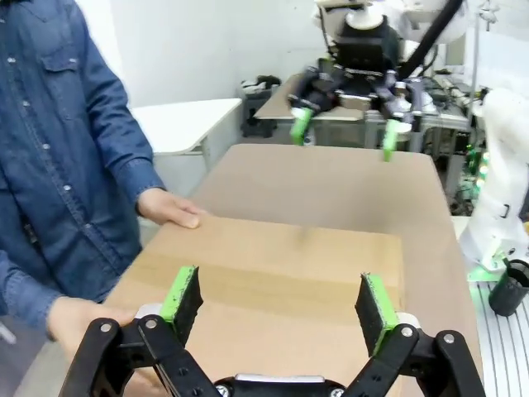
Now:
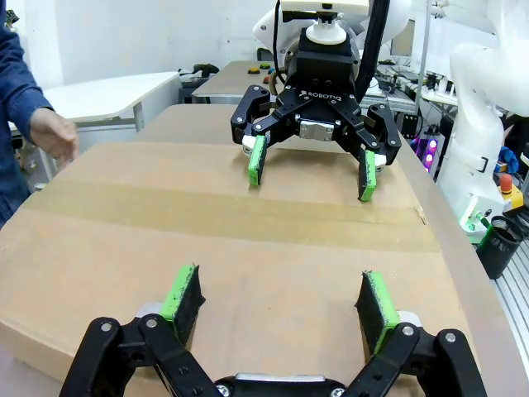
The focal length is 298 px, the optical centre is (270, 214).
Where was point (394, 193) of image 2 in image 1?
[400, 281]
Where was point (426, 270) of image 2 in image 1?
hidden
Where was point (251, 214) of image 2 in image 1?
[295, 298]
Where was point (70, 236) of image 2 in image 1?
hidden
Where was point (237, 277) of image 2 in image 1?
[281, 346]
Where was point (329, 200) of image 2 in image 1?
[349, 287]
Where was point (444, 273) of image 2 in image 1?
hidden
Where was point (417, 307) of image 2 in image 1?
hidden
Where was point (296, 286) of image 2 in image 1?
[314, 354]
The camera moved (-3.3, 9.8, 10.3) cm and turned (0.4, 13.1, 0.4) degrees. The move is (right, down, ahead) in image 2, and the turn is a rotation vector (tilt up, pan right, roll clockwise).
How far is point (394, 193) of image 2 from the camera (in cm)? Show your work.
Match in image 1: (400, 281)
Lens distortion: too large to triangulate
Depth ≈ 24.7 cm
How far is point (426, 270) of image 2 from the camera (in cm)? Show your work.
Match in image 1: hidden, so can't triangulate
Depth ≈ 17.7 cm
